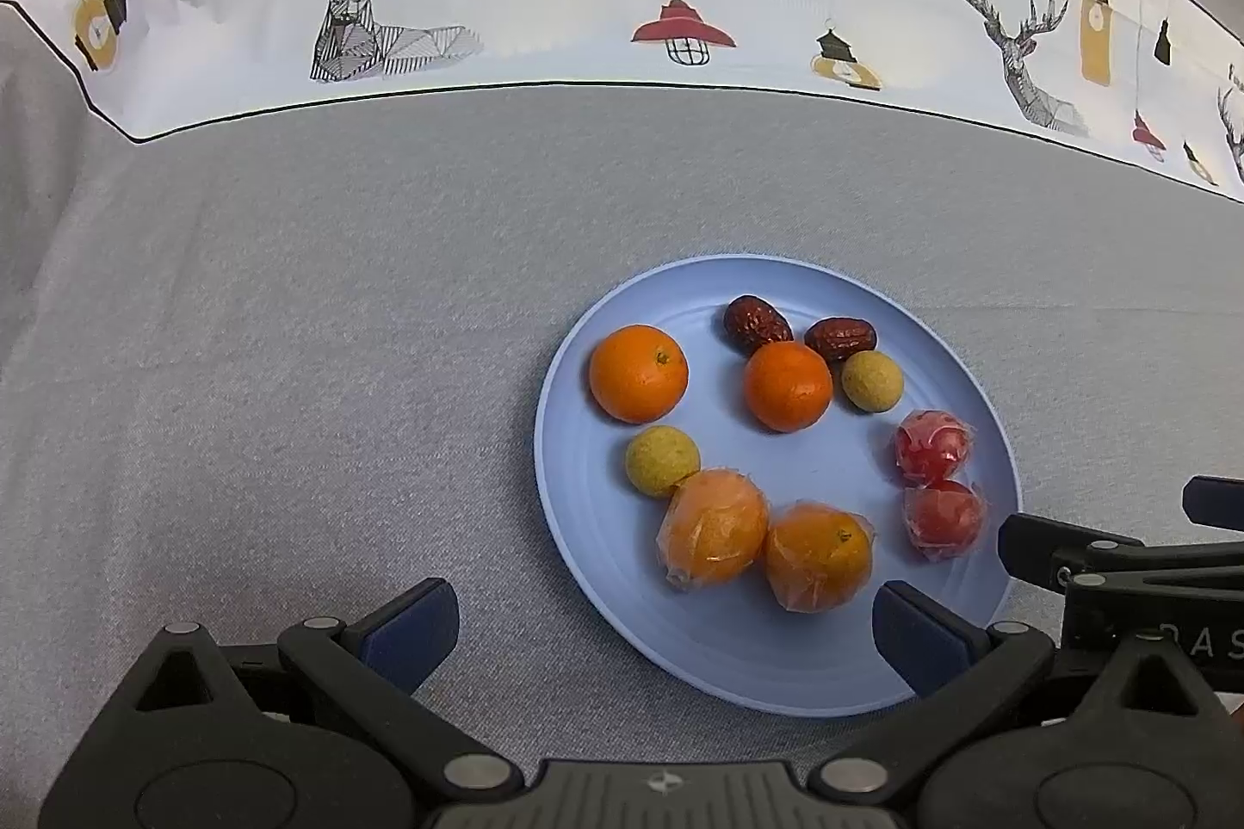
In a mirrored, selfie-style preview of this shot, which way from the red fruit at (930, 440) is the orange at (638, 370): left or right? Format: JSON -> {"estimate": "right"}
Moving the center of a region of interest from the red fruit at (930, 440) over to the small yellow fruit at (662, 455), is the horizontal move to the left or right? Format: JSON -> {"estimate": "left"}
